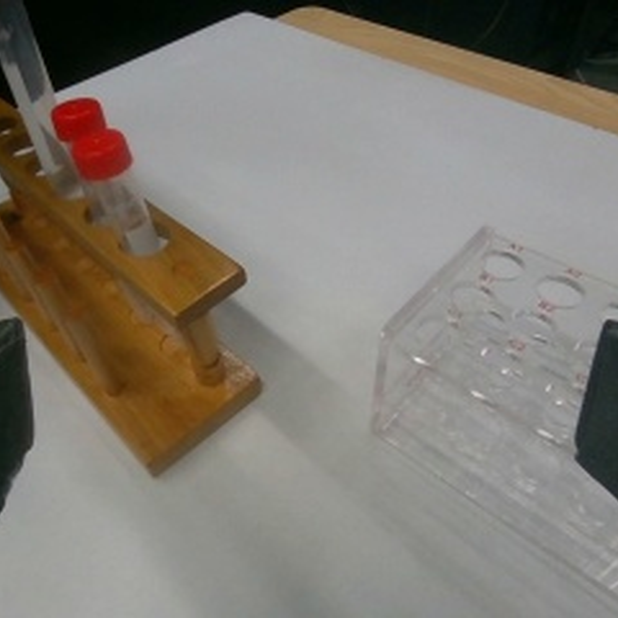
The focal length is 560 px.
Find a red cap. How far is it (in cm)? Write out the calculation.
Pixel: (101, 155)
Endpoints: (78, 164), (128, 144)
Apparent span = √((128 − 78)² + (164 − 144)²) = 54 px
Real span ≈ 2.0 cm
Depth = focal length × real span ÷ apparent span = 560 × 2.0 ÷ 54 = 20.7 cm
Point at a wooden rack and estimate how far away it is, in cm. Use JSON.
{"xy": [112, 305], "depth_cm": 31.3}
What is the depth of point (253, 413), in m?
0.27
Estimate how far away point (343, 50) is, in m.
0.54
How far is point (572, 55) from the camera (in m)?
1.48
